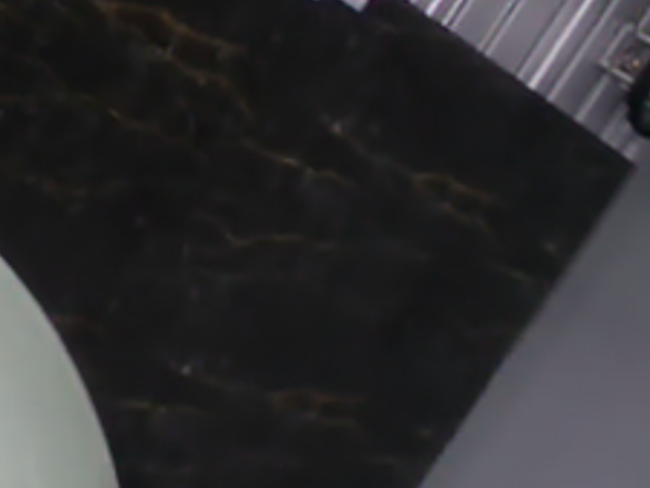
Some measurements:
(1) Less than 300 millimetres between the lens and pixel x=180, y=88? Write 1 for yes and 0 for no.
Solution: 0
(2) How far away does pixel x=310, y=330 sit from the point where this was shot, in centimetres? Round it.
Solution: 74 centimetres
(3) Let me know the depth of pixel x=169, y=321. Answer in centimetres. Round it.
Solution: 65 centimetres
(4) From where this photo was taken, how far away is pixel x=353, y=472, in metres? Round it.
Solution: 0.85 metres
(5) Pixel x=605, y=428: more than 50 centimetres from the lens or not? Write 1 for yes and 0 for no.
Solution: 1
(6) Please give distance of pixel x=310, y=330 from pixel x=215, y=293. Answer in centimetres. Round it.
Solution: 9 centimetres
